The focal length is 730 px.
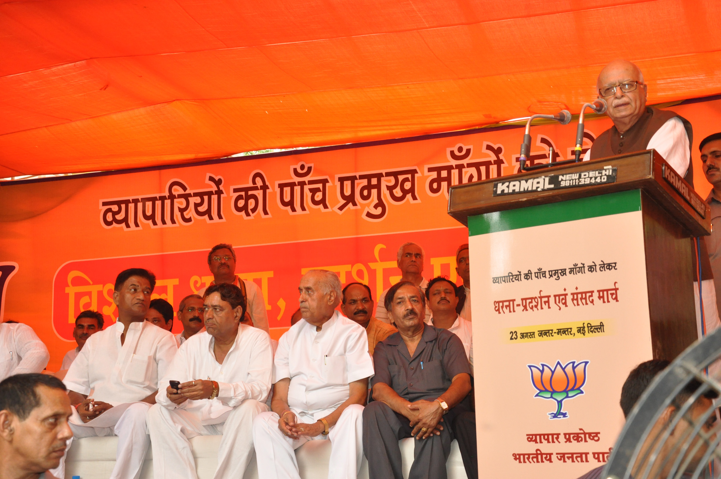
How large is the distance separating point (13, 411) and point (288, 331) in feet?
7.90

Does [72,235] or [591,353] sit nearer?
[591,353]

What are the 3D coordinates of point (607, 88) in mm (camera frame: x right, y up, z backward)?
(989, 604, -2924)

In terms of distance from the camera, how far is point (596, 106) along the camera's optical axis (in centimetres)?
260

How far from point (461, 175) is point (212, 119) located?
86.9 inches

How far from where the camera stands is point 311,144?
675 cm

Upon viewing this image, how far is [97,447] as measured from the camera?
4.69 m

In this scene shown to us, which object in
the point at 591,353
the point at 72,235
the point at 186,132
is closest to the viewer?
the point at 591,353

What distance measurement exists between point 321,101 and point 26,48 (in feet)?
6.77

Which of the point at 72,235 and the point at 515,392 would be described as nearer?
the point at 515,392

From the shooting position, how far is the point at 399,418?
384 centimetres

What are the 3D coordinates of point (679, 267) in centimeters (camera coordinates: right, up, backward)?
(110, -10, -252)

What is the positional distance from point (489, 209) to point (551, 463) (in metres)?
0.82

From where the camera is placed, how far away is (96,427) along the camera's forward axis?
4832 millimetres

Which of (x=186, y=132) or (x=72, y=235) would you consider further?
(x=72, y=235)

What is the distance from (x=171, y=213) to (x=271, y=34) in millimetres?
3384

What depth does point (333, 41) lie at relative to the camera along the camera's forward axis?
454cm

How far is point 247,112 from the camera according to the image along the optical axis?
19.1ft

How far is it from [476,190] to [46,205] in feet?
21.0

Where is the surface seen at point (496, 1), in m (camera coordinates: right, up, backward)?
(0.74, 1.30, -3.98)

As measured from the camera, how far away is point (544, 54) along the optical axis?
4645mm

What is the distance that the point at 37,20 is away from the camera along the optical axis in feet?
13.9

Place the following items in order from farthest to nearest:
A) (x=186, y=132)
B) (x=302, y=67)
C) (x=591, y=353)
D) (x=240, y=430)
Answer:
(x=186, y=132) > (x=302, y=67) > (x=240, y=430) > (x=591, y=353)
